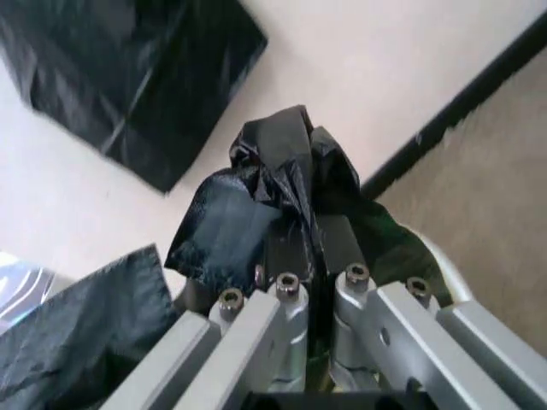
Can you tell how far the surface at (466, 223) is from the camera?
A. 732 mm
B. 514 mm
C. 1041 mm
B
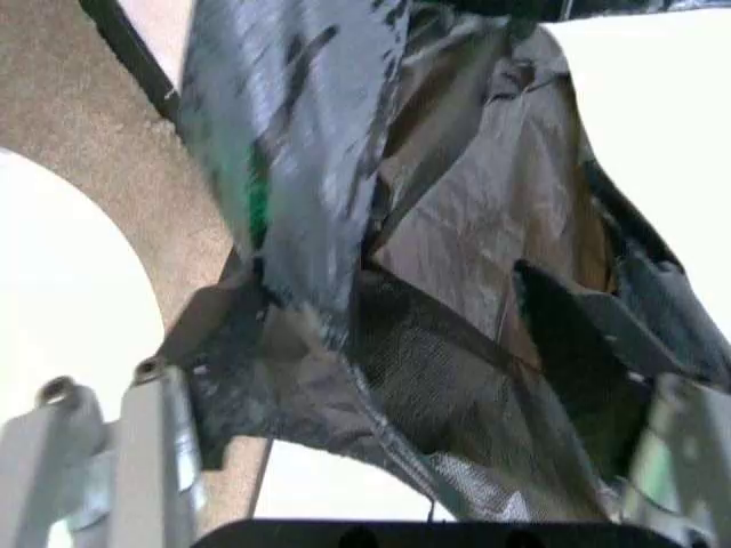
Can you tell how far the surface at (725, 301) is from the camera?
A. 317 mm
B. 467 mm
B
